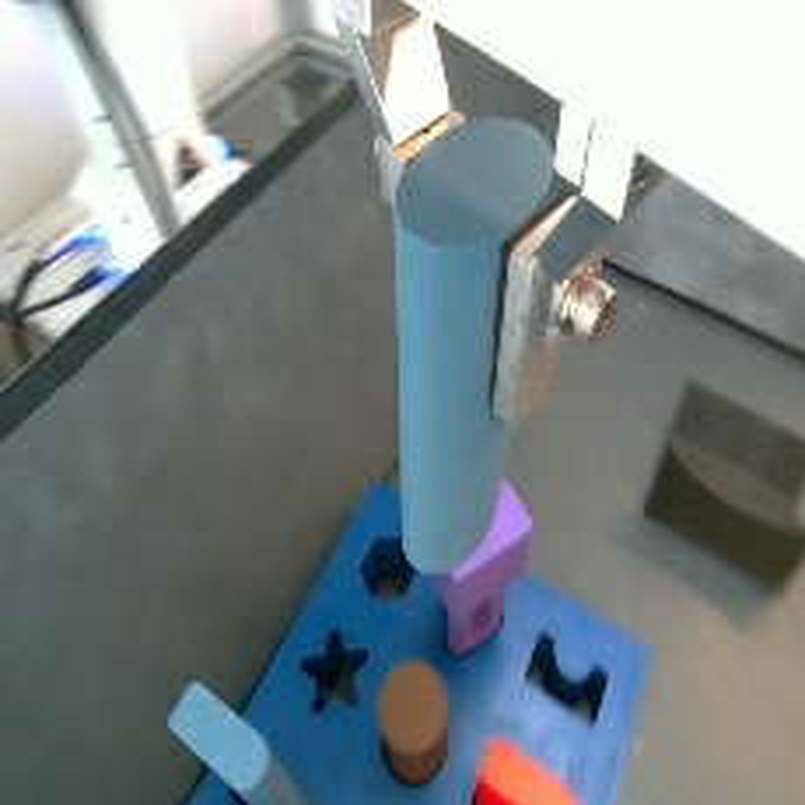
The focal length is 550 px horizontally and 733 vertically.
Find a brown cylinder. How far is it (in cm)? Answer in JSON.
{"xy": [411, 698], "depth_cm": 31.7}
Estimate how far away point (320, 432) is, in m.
0.46
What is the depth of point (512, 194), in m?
0.12
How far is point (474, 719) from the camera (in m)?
0.36
